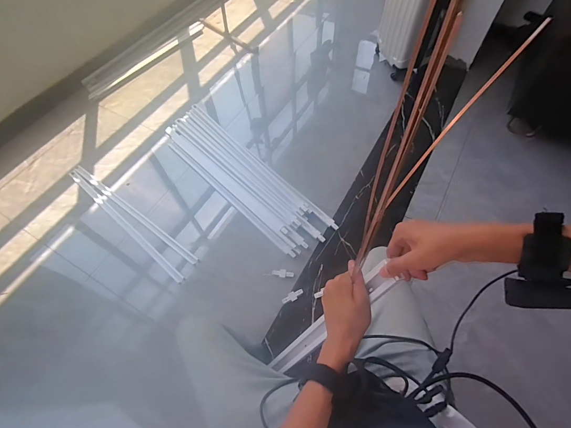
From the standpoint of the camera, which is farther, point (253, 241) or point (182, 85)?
point (182, 85)

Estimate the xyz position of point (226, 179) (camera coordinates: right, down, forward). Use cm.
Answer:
(-29.9, -17.6, 152.0)

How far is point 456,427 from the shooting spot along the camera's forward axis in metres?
0.43

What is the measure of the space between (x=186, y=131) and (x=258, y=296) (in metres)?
1.02

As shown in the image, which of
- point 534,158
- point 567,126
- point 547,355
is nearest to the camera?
point 547,355

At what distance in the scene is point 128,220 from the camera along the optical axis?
4.684ft

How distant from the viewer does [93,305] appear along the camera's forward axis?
144.8 cm

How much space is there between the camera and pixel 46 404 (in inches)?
46.88

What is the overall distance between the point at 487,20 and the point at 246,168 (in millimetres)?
1544

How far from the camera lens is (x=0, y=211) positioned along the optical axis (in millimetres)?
1469

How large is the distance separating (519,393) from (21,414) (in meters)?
1.81

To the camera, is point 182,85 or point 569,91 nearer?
point 569,91

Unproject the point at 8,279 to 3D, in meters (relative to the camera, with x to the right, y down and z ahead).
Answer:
(-1.226, 0.293, 1.324)

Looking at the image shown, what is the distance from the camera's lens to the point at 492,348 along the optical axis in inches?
41.94

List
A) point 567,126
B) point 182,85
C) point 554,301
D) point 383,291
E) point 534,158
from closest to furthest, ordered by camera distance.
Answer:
1. point 554,301
2. point 383,291
3. point 567,126
4. point 534,158
5. point 182,85

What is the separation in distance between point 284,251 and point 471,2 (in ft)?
5.54

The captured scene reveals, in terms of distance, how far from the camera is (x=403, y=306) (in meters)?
0.61

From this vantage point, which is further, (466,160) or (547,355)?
(466,160)

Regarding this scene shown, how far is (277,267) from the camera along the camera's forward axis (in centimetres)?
125.4

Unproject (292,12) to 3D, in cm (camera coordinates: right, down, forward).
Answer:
(6.0, -161.3, 240.4)

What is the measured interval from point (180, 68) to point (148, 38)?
34.3cm

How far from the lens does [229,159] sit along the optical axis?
62.01 inches

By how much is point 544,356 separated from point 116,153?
6.792 ft
